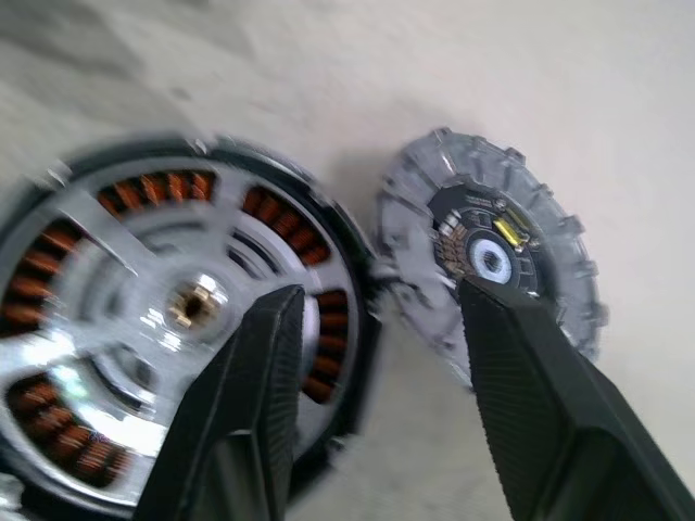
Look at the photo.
If I'm looking through this camera, how far away is the spot at pixel (468,119), in inches? Tell me briefly. Estimated at 7.7in.
From where this photo was taken, how far away is the spot at pixel (174,63), in inches? Tell me briefly. Roughly 6.2in from the viewpoint.
Find the depth of the spot at pixel (126,427). Give it in inches. Tell me briefly. The camera is 4.0in from the spot at pixel (126,427).
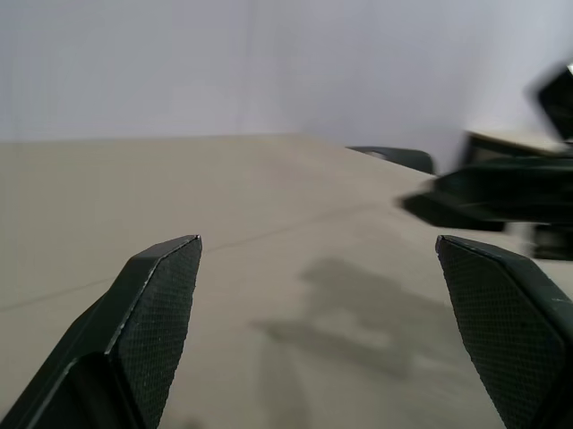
If I'm looking through this camera, how far away is the spot at pixel (355,353), in inches? Tell me briefly. Estimated at 8.0in.
From where this photo was taken, how far away is the spot at pixel (402,348), in inches? Tell me briefly. Roughly 8.3in from the viewpoint.
Find the depth of the spot at pixel (261,249). Give it in inches. Tell me briefly. The camera is 11.9in from the spot at pixel (261,249).
